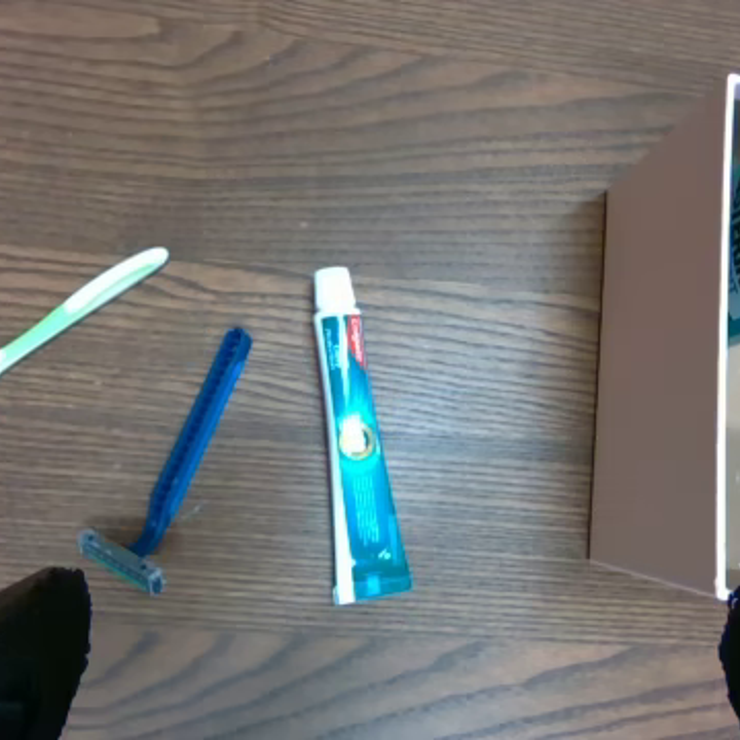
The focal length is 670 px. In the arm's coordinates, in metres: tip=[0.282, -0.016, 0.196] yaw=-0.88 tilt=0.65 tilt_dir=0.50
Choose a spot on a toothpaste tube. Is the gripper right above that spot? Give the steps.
Toothpaste tube: pixel (371, 564)
Where the gripper would land: (333, 532)
Gap right in the image ≈ 0.016 m
Gap up in the image ≈ -0.013 m
Image right, in the arm's axes = (cos(yaw), sin(yaw)) = (cos(-0.88), sin(-0.88)) = (0.637, -0.771)
Image up, in the arm's axes = (-sin(yaw), cos(yaw)) = (0.771, 0.637)
Move = gap right × image right + gap up × image up = 0.016 × (0.637, -0.771) + (-0.013) × (0.771, 0.637) = (0.000, -0.021) m
New position = tip + move = (0.282, -0.016) + (0.000, -0.021) = (0.282, -0.037) m
Distance to move = √(0.000² + (-0.021)²) = 0.021 m
Lined up (within 0.02 m)? 0.021 ≥ 0.02, so no
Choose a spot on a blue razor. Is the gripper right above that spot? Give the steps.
Blue razor: pixel (128, 562)
Where the gripper would land: (333, 532)
Gap right in the image ≈ -0.082 m
Gap up in the image ≈ -0.013 m
Image right, in the arm's axes = (cos(yaw), sin(yaw)) = (cos(-0.88), sin(-0.88)) = (0.637, -0.771)
Image up, in the arm's axes = (-sin(yaw), cos(yaw)) = (0.771, 0.637)
Move = gap right × image right + gap up × image up = -0.082 × (0.637, -0.771) + (-0.013) × (0.771, 0.637) = (-0.062, 0.055) m
New position = tip + move = (0.282, -0.016) + (-0.062, 0.055) = (0.220, 0.039) m
Distance to move = √((-0.062)² + 0.055²) = 0.083 m
Lined up (within 0.02 m)? 0.083 ≥ 0.02, so no
